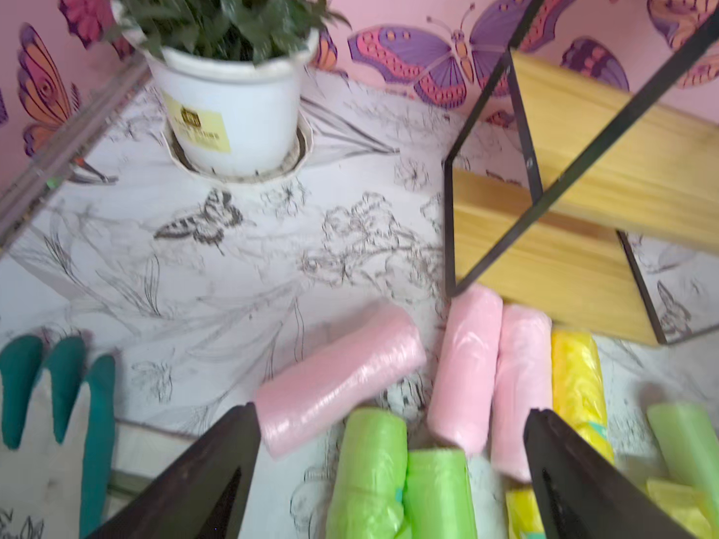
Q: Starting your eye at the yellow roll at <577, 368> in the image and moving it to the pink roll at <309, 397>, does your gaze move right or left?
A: Left.
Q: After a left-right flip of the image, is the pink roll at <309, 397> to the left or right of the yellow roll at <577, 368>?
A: Right.
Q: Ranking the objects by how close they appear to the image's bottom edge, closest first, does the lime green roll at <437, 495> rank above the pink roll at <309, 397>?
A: Yes.
